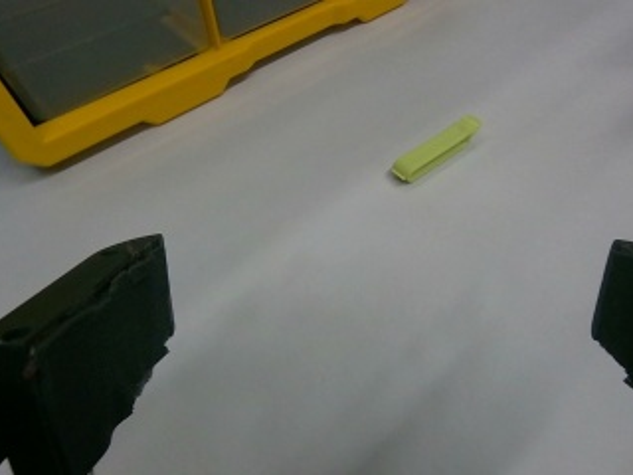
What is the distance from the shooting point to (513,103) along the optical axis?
0.29 metres

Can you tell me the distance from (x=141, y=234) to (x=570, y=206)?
234mm

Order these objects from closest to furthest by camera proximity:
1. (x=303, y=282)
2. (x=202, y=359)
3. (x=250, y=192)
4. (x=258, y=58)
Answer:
(x=202, y=359), (x=303, y=282), (x=250, y=192), (x=258, y=58)

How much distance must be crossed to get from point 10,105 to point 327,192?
0.17m

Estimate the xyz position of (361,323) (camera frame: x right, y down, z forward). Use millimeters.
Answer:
(21, 39, 196)

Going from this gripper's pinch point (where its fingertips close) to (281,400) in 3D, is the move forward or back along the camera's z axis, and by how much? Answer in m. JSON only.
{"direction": "forward", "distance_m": 0.064}

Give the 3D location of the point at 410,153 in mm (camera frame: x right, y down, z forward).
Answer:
(55, -49, 246)

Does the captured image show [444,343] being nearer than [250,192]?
Yes

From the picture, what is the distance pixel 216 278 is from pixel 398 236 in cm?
9.5

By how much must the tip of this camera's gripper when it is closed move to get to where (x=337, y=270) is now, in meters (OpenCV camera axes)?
(-0.006, 0.009, 0.101)

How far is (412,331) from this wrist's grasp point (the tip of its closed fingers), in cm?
9.1

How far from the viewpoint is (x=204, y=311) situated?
20.3 cm

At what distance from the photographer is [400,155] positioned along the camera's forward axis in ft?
0.85

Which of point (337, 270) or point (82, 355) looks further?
point (337, 270)

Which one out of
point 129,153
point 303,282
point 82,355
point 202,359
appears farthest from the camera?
point 129,153

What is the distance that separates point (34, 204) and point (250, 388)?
0.17 meters

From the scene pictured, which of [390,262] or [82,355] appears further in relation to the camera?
[390,262]

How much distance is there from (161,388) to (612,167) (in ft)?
0.90

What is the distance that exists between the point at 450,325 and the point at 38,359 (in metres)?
0.17

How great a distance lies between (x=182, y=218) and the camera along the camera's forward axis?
0.777 feet

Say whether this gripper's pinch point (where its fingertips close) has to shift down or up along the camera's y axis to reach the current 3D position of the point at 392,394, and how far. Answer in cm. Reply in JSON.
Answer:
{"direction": "down", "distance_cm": 5.8}

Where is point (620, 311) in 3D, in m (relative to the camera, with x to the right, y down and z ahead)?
(0.058, 0.014, 0.078)

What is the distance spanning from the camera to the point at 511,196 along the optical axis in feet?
0.78

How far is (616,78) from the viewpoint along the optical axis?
30.0 centimetres

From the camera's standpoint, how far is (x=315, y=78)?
0.31m

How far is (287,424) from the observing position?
171 mm

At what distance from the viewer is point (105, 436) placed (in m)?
0.07
